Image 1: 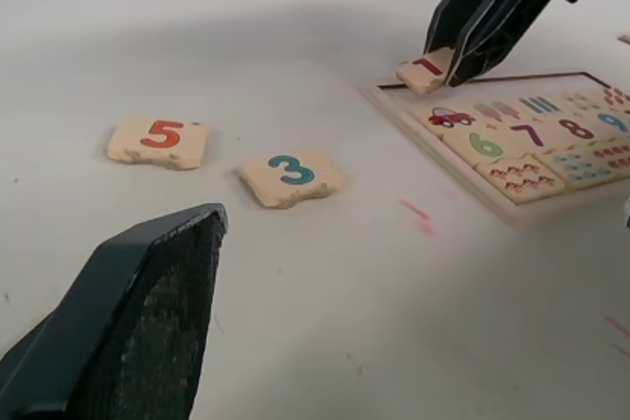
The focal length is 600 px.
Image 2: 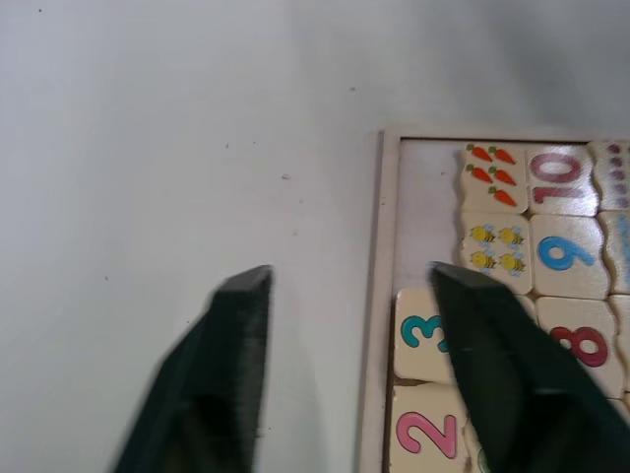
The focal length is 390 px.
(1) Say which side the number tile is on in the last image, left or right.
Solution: Right
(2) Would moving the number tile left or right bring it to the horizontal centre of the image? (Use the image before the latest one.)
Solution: Right
